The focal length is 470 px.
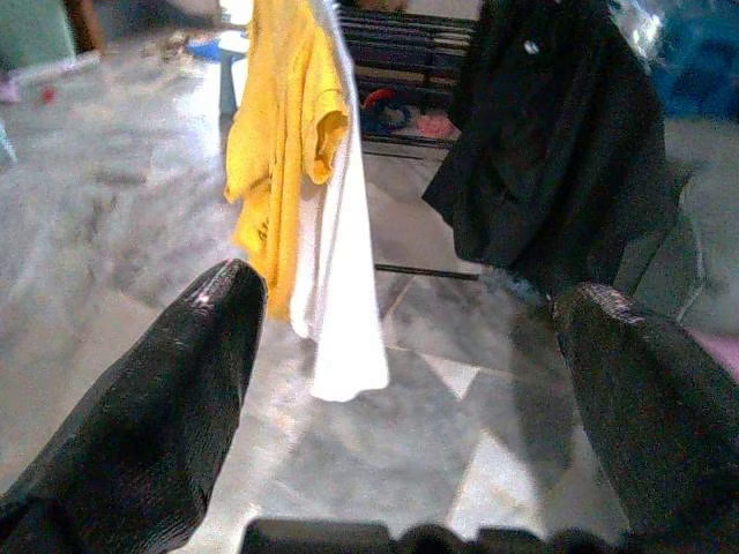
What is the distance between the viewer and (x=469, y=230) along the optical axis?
2.257ft

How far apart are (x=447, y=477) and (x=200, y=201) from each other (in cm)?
108.3

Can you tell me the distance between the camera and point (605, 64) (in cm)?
52.0

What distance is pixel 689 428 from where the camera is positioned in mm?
64

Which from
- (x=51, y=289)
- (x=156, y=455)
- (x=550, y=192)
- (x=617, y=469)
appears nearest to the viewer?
(x=156, y=455)

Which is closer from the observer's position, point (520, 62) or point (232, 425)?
point (232, 425)

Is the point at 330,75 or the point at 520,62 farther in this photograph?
the point at 520,62

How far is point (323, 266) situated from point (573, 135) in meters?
0.34

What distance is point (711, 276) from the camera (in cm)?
58.8

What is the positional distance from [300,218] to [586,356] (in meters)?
0.55

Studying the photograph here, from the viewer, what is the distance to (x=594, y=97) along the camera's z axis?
0.53 metres

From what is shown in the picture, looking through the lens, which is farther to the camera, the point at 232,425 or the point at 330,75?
the point at 330,75

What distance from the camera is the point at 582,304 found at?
0.306 feet

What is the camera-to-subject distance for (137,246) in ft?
4.21

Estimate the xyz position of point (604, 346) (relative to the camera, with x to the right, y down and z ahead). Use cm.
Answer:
(4.2, 1.3, 8.4)

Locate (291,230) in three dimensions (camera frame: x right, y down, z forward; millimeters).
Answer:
(-103, -55, 610)

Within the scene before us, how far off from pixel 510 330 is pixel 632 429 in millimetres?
1133

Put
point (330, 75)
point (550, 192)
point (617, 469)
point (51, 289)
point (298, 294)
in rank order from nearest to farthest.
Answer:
point (617, 469), point (330, 75), point (550, 192), point (298, 294), point (51, 289)

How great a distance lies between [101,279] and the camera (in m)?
1.18

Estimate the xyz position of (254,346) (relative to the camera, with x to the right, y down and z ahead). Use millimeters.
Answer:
(-23, 15, 95)

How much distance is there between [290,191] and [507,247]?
1.014ft

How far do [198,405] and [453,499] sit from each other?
2.911ft

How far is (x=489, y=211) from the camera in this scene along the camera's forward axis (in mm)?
648
